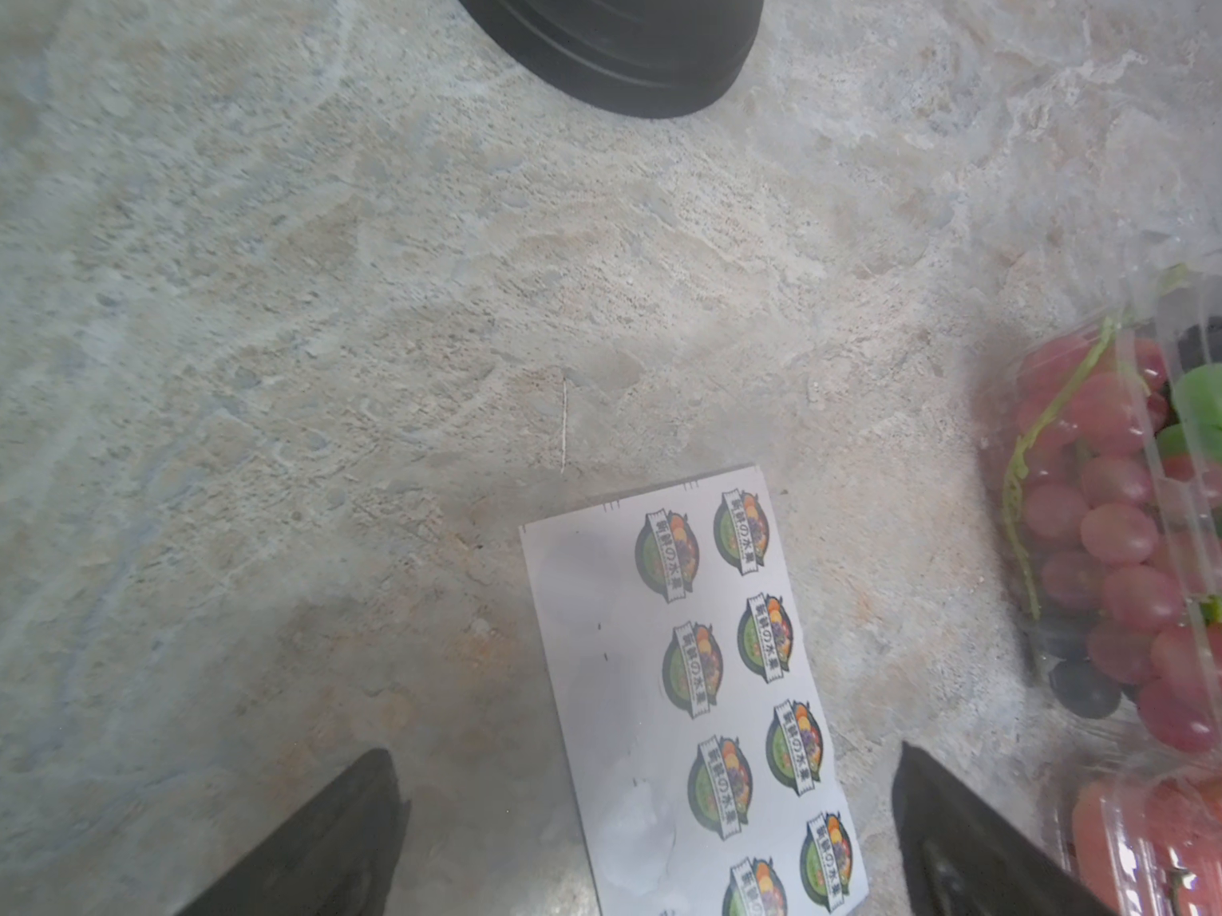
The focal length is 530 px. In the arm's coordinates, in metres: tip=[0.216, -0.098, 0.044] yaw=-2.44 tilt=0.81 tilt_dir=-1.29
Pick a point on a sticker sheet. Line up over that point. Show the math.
Sticker sheet: at (693, 686)
Spot straight below the gripper: (587, 723)
Gap right in the image ~ 0.029 m
Gap up in the image ~ 0.006 m
Image right, in the arm's axes = (cos(yaw), sin(yaw)) = (cos(-2.44), sin(-2.44)) = (-0.764, -0.645)
Image up, in the arm's axes = (-sin(yaw), cos(yaw)) = (0.645, -0.764)
Move = gap right * image right + gap up * image up = 0.029 * (-0.764, -0.645) + 0.006 * (0.645, -0.764) = (-0.018, -0.023) m
Target = tip + move = (0.216, -0.098) + (-0.018, -0.023) = (0.198, -0.121) m
Distance to move = sqrt((-0.018)**2 + (-0.023)**2) = 0.029 m
Lined up already (within 0.02 m)? 0.029 >= 0.02, so no
